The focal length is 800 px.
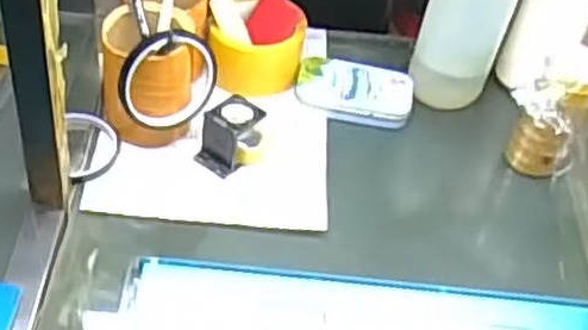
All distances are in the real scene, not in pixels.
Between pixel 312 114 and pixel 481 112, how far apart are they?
211 mm

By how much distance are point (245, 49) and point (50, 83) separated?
0.848ft

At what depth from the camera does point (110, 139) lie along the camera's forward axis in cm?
73.9

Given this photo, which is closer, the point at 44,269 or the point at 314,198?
the point at 44,269

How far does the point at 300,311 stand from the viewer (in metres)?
0.623

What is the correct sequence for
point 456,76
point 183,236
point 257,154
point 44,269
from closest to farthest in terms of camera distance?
point 44,269 → point 183,236 → point 257,154 → point 456,76

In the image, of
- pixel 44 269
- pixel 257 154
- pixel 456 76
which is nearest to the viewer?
pixel 44 269

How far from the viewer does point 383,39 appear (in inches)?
37.08

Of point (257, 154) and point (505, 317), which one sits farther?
point (257, 154)

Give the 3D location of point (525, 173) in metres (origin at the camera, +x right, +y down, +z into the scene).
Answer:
(0.210, 0.010, 0.781)

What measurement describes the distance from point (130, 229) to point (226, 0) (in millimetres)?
252

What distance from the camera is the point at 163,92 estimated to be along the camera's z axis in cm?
71.0

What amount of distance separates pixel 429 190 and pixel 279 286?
1.028 ft

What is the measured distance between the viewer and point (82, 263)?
2.094ft

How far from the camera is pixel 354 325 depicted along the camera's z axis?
623 mm

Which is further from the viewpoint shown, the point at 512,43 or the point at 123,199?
the point at 512,43

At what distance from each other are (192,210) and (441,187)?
0.320 m

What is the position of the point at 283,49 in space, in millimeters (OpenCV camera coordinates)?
(-13, -112, 806)

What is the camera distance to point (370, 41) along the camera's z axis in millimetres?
940

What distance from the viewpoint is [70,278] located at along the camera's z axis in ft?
2.042

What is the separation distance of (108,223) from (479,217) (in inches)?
16.72

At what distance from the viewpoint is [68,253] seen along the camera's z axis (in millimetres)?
642

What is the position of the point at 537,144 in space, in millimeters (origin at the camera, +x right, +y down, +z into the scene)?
(214, -16, 761)
